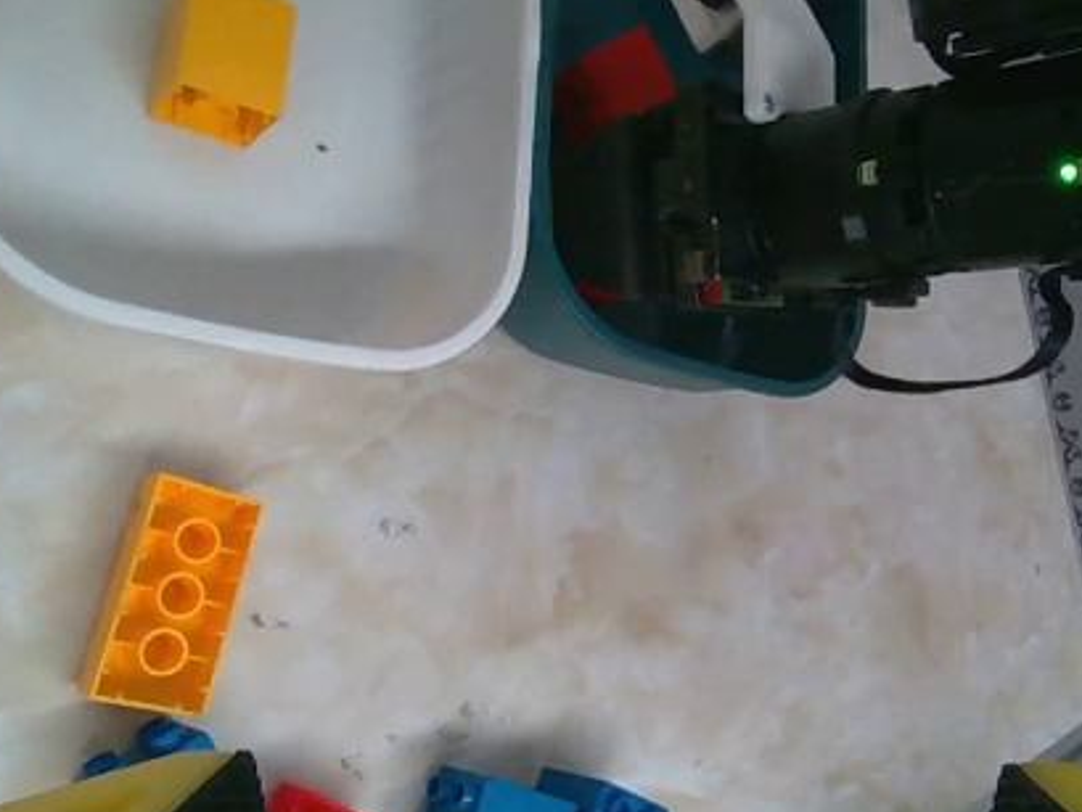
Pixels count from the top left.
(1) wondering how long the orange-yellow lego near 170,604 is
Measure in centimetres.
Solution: Estimated 6 centimetres.
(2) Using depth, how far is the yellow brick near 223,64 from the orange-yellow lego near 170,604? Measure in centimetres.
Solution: Looks like 16 centimetres.
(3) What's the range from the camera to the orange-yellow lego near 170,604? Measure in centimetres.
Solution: 29 centimetres, roughly.
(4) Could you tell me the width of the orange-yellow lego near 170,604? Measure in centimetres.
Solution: About 3 centimetres across.
